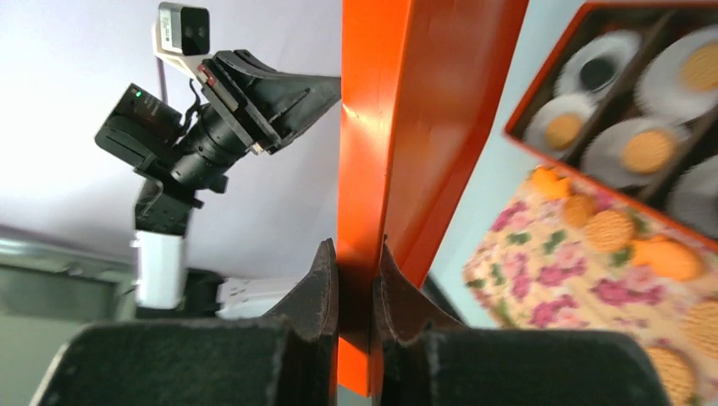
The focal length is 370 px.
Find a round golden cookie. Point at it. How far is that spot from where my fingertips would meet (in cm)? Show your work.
Where the fingertips would meet: at (358, 244), depth ≈ 14.9 cm
Round golden cookie: at (609, 227), depth ≈ 40.4 cm
Ahead = object depth - fingertip depth = 40.4 - 14.9 = 25.5 cm
Right of the fingertips ≈ 27.8 cm
Down from the fingertips ≈ 1.1 cm
Straight-line distance = √(ahead² + right² + down²) = √(25.5² + 27.8² + 1.1²) = 37.7 cm
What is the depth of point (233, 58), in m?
0.335
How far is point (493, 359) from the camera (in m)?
0.032
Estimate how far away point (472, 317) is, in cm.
54.7
